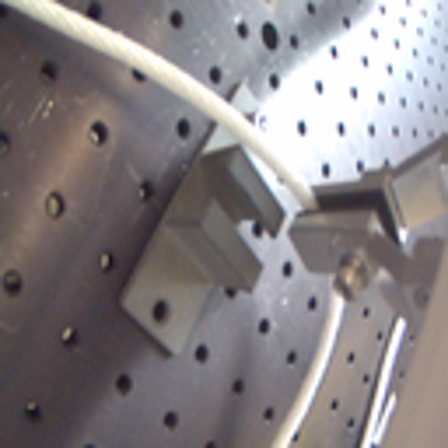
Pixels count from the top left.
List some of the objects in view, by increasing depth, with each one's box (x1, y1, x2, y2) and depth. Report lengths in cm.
- white cable: [0, 0, 315, 210], 10.3 cm
- gray metal bracket: [122, 126, 284, 354], 13.0 cm

